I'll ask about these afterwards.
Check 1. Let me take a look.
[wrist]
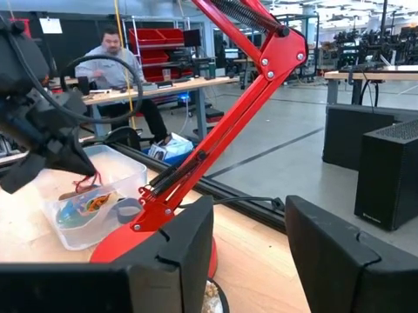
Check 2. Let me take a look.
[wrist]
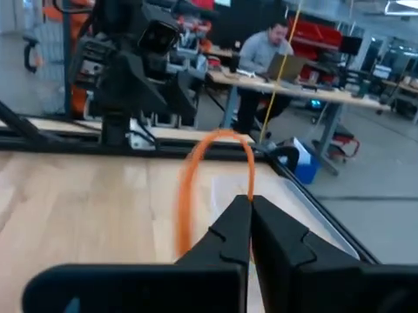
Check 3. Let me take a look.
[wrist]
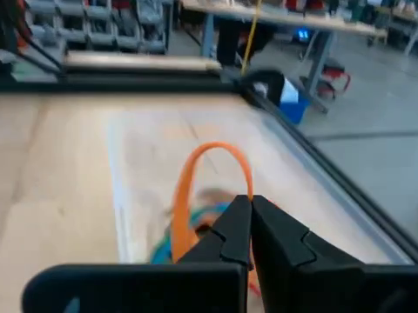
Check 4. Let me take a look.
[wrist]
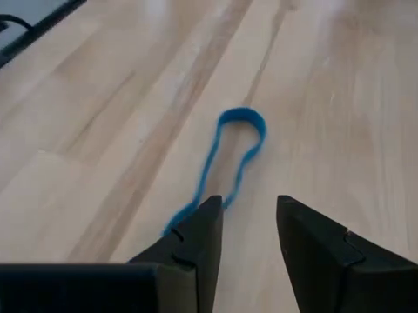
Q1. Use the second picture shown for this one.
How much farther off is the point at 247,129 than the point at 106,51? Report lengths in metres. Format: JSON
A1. {"answer_m": 2.33}

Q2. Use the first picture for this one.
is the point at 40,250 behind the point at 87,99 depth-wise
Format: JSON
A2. {"answer": false}

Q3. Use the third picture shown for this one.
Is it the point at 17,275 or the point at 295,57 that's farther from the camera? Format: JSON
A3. {"answer": "point at 295,57"}

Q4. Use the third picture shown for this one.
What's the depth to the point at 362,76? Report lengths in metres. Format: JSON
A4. {"answer_m": 3.77}

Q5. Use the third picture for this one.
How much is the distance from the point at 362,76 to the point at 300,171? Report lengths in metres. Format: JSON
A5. {"answer_m": 4.15}

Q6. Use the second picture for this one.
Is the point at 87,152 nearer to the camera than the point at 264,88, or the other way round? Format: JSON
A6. {"answer": "point at 87,152"}

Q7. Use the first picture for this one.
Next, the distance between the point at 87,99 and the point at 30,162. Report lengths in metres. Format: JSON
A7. {"answer_m": 2.13}

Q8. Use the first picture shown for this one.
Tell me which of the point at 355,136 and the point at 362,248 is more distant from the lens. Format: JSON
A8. {"answer": "point at 355,136"}

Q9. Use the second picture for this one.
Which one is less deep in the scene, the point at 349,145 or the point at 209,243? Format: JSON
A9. {"answer": "point at 209,243"}

